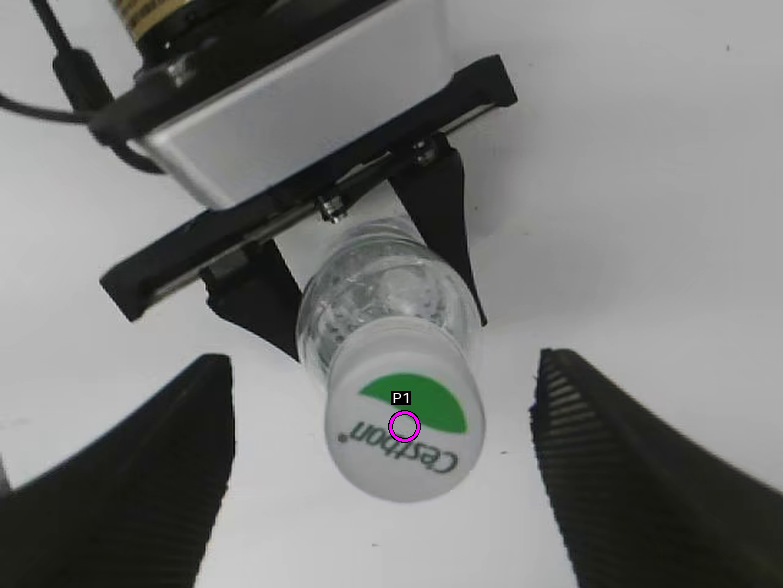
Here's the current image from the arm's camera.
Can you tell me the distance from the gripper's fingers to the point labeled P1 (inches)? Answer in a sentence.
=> Right now, the point labeled P1 is 0.6 inches from the gripper tips.
